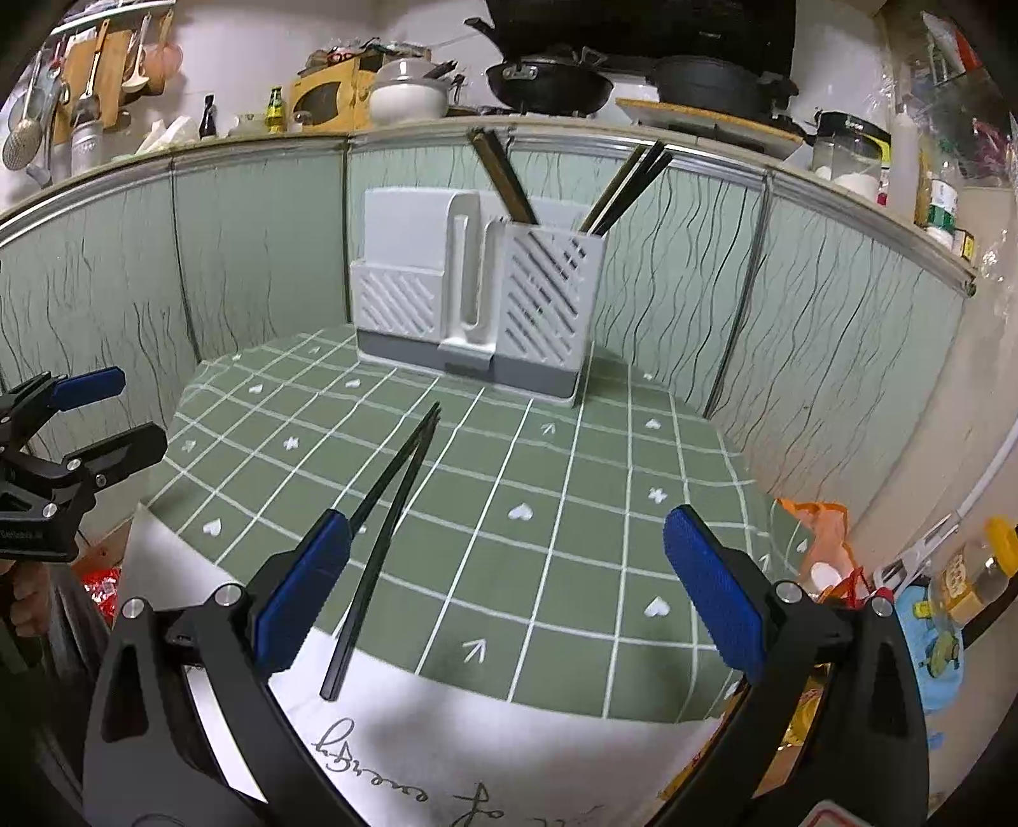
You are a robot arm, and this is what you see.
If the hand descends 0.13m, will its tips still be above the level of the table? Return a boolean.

False

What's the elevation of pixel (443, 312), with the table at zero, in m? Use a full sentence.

Relative to the table, the height of pixel (443, 312) is 0.070m.

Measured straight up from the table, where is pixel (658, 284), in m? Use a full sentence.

Relative to the table, the height of pixel (658, 284) is 0.060m.

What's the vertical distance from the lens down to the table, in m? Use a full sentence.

The camera is 0.202m above the table.

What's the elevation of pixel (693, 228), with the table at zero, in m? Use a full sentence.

Measured up from the table, pixel (693, 228) is at 0.168m.

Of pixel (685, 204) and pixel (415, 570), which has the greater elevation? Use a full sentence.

The one that's higher is pixel (685, 204).

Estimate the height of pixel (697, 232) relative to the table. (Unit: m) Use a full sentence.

Relative to the table, the height of pixel (697, 232) is 0.164m.

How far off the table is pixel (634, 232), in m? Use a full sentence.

Measured up from the table, pixel (634, 232) is at 0.135m.

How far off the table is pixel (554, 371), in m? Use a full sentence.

Pixel (554, 371) is 0.033m above the table.

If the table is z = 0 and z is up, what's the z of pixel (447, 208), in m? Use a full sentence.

Measured up from the table, pixel (447, 208) is at 0.167m.

